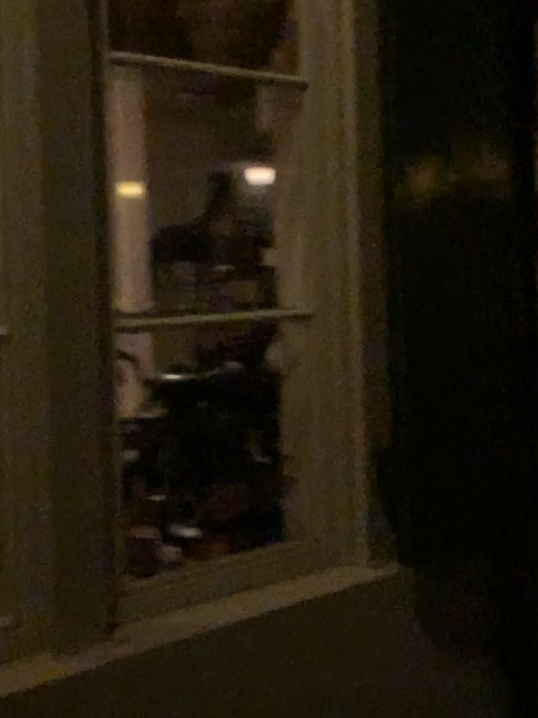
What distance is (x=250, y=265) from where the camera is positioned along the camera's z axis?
103 inches

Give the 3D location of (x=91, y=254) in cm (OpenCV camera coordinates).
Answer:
(-30, -17, 195)

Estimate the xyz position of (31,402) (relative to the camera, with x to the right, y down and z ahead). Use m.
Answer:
(-0.40, 0.07, 1.98)

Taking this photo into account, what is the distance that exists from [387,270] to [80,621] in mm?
931

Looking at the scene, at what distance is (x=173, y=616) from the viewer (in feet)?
6.98

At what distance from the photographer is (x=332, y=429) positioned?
2435mm

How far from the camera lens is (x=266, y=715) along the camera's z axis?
87.6 inches

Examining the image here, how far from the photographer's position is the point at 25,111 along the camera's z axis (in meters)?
1.92

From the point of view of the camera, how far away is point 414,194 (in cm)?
241

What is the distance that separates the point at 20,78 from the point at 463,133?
987 mm

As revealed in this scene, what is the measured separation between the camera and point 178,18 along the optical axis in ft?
7.37

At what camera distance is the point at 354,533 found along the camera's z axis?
2.45 metres

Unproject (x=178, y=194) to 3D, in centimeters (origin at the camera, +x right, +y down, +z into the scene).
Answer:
(-27, -50, 354)

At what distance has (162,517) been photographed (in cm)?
237
